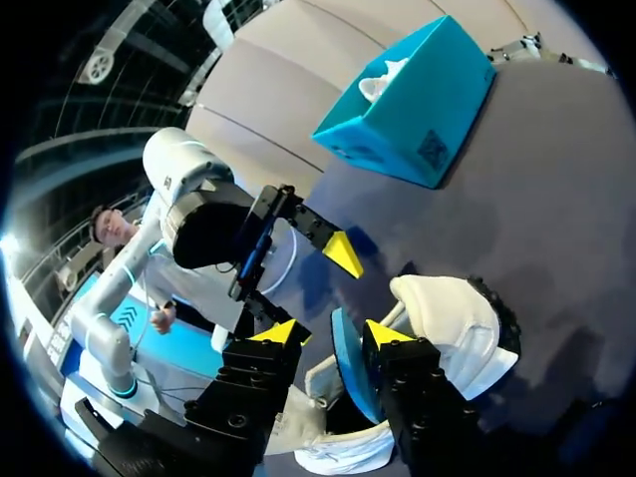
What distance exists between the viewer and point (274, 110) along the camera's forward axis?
1460 millimetres

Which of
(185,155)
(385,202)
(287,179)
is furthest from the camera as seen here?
(287,179)

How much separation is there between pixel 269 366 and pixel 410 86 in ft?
0.961

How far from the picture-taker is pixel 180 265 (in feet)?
0.496

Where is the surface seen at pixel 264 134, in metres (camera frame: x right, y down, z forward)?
(-0.459, -0.875, 1.577)

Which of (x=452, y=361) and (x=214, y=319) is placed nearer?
(x=452, y=361)

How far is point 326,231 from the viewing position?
0.167m

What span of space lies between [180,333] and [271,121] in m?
2.563

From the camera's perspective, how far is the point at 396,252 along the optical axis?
0.899ft

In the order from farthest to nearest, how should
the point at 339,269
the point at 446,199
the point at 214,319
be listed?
the point at 214,319 > the point at 339,269 > the point at 446,199

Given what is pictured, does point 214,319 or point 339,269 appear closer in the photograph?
point 339,269

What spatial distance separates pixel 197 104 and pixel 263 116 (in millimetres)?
652

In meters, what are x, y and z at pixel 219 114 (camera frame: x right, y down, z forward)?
(-0.856, -1.061, 1.429)

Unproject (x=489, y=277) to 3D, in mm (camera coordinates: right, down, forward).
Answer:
(158, 35, 143)

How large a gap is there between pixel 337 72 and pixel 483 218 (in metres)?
1.723

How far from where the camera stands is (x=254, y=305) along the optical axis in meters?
0.207

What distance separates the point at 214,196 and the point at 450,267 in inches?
9.44

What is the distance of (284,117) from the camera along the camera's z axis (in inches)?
59.07

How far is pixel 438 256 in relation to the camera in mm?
209

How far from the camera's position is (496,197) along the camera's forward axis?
0.162m

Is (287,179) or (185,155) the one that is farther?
(287,179)

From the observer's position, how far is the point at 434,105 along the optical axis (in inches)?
7.91

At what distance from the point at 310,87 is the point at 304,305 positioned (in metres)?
1.628
